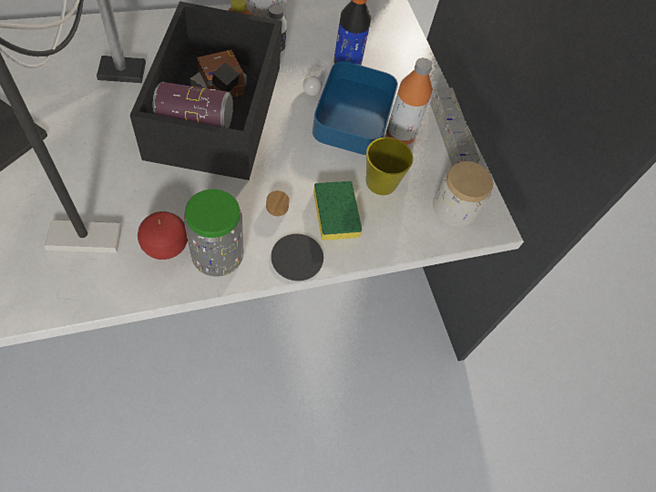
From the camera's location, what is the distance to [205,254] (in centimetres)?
89.0

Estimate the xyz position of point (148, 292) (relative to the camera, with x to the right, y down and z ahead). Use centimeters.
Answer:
(-29.1, 7.6, 93.1)

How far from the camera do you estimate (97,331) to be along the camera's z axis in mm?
1646

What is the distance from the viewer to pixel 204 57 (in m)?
1.119

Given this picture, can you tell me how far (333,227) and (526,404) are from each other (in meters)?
1.015

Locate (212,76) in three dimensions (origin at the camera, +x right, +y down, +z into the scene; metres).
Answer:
(-0.215, -0.317, 1.070)

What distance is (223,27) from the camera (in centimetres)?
113.1

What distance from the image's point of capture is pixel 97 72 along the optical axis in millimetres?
1133

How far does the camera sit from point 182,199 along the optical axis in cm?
102.6

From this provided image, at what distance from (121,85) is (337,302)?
0.913 metres

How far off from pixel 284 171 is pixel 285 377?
29.90 inches

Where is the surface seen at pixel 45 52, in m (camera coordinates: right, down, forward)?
(-0.373, -0.255, 0.760)

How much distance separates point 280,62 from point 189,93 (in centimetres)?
32.4

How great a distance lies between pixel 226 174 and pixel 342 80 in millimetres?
345

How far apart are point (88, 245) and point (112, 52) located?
40.4 cm

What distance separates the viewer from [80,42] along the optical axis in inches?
46.77

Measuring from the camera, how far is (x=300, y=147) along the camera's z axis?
3.659 ft

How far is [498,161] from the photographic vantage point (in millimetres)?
1307
